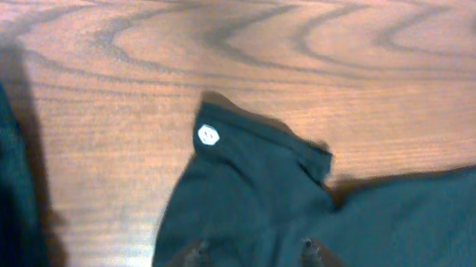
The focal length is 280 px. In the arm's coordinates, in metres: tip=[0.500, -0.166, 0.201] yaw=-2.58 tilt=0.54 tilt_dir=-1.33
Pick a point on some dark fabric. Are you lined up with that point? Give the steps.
Dark fabric: at (426, 235)
Going straight down, the gripper lands at: (219, 196)
Error right in the image ≈ 0.247 m
Error up in the image ≈ -0.048 m
Image right, in the arm's axes = (cos(yaw), sin(yaw)) = (cos(-2.58), sin(-2.58)) = (-0.846, -0.533)
Image up, in the arm's axes = (-sin(yaw), cos(yaw)) = (0.533, -0.846)
Move = error right × image right + error up × image up = 0.247 × (-0.846, -0.533) + (-0.048) × (0.533, -0.846) = (-0.235, -0.091) m
New position = tip + move = (0.500, -0.166) + (-0.235, -0.091) = (0.265, -0.257) m
Length of the move = √((-0.235)² + (-0.091)²) = 0.252 m
Lined up (within 0.02 m)? 0.252 ≥ 0.02, so no
